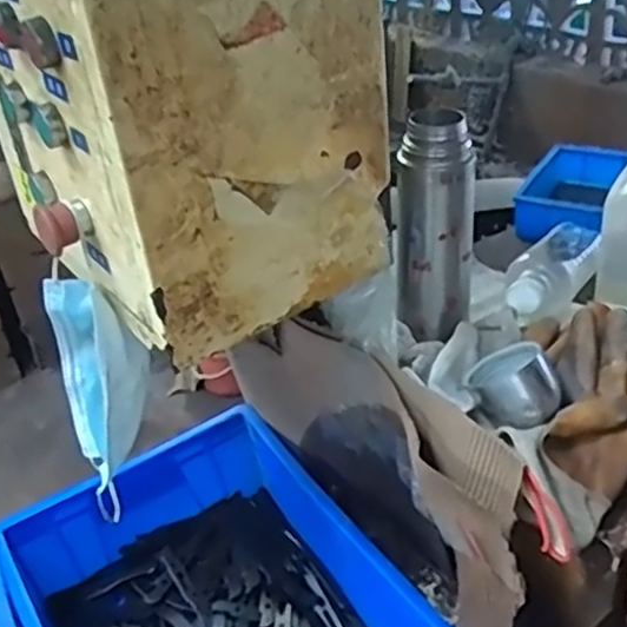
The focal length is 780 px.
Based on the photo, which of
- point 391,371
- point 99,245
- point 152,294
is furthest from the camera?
point 391,371

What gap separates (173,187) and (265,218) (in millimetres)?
76

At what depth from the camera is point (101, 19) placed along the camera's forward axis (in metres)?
0.397

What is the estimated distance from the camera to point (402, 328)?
2.187 ft

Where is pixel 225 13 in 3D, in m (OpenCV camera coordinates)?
(-0.050, -0.172, 0.441)

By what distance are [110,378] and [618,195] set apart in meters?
0.492

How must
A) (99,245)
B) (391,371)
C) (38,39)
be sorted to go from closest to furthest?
(38,39)
(99,245)
(391,371)

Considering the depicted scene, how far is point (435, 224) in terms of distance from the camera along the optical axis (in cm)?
65.7

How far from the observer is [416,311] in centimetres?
71.4

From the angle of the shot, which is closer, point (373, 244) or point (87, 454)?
point (373, 244)

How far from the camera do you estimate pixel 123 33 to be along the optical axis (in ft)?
1.336

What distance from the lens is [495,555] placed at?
1.849 feet

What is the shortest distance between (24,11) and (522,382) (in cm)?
41.8

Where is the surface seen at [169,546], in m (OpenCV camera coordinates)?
(-0.160, 0.257, 0.876)

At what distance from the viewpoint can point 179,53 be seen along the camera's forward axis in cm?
43.3

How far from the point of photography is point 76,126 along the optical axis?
49.1 cm

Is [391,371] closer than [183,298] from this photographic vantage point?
No

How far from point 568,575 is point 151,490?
45.2 centimetres

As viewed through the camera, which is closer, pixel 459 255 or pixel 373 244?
pixel 373 244

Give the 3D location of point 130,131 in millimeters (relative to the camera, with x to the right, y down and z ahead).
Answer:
(-102, -101, 429)

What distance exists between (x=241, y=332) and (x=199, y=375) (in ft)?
5.057

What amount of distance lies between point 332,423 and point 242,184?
318mm

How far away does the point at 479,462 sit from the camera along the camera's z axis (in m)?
0.559
